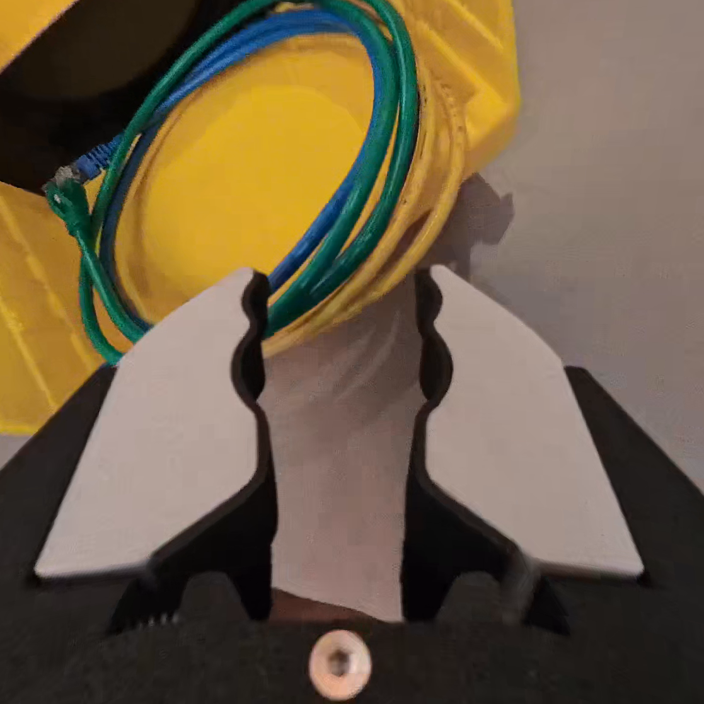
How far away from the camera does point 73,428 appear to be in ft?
0.264

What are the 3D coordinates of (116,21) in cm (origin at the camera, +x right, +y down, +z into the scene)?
(-10.5, -14.8, 21.4)

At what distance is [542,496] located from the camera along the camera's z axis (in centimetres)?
7.1

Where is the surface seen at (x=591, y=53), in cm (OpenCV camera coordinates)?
(10.8, -13.6, 21.9)

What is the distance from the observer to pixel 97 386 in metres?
0.088

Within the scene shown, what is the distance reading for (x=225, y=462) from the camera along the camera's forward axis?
0.075m

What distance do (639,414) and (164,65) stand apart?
10.90 inches

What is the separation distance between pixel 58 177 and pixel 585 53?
26.0 centimetres

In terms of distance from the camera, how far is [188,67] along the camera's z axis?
0.787 ft

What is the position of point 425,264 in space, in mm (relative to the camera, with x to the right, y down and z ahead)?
(34, -42, 234)

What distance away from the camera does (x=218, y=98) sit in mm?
264

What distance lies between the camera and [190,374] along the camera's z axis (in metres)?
0.090

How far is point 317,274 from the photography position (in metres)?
0.162

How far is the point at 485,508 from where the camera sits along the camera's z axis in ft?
0.229

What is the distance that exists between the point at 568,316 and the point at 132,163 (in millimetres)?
224

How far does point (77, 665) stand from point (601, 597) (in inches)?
2.21
